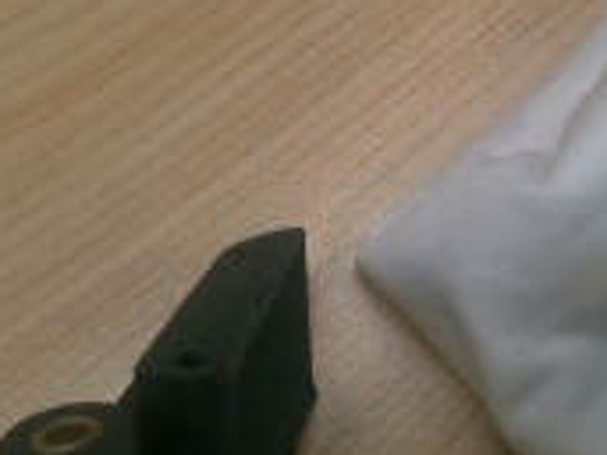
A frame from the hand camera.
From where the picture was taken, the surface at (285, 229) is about 11.2 cm away.
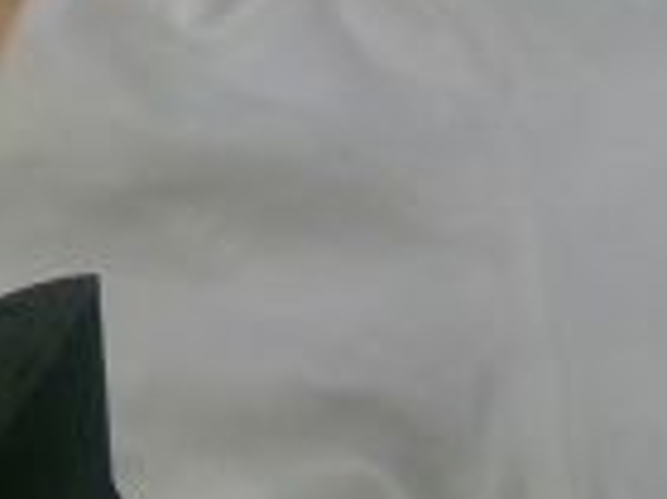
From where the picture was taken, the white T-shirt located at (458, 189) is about 16.7 cm away.
